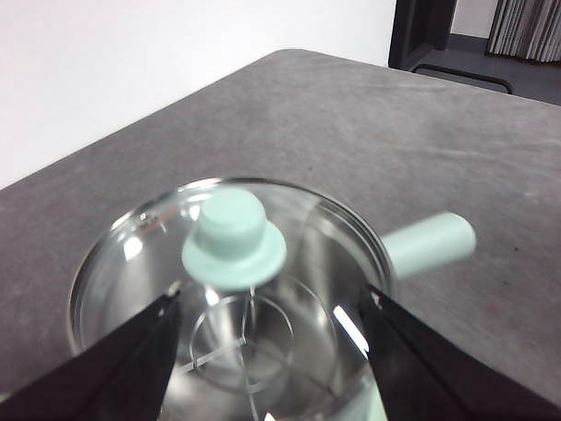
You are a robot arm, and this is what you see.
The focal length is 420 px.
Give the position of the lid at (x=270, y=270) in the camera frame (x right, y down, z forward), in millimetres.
[-1, 32, 189]
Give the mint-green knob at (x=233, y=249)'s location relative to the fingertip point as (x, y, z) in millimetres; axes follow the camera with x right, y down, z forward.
[-18, -8, 61]
